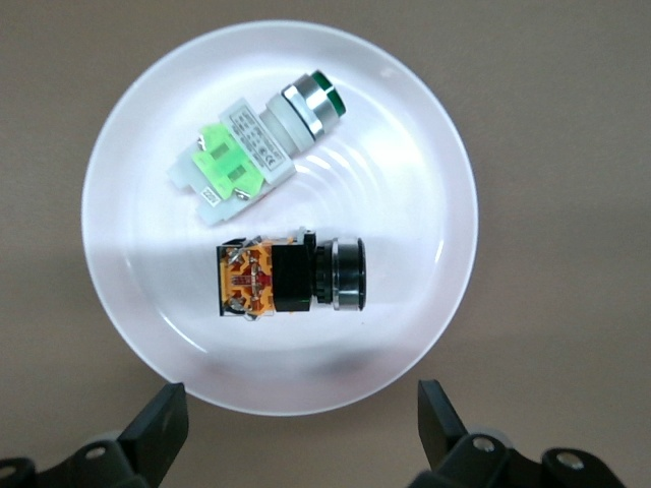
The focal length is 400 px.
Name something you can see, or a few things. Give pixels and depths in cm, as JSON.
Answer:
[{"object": "orange switch", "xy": [288, 276], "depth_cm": 17.5}]

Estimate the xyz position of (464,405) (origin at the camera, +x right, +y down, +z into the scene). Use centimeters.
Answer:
(7.5, 8.7, 21.4)

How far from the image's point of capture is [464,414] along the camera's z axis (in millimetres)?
215

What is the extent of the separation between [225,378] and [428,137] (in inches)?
6.19

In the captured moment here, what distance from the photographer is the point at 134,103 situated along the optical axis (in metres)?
0.176

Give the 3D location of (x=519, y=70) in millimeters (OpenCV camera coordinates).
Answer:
(97, -89, 198)

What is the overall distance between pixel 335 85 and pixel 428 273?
104 mm

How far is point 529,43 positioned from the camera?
7.76 inches

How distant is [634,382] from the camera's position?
0.216m

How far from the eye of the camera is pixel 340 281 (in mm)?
177

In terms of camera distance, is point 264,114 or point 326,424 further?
point 326,424

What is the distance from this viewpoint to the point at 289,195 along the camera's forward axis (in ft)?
0.655

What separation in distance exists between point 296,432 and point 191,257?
109 mm

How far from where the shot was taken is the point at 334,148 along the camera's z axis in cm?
19.7

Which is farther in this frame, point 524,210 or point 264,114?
point 524,210

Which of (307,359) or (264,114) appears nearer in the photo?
(264,114)

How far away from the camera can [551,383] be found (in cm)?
21.5

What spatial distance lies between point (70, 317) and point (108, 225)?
0.187 feet
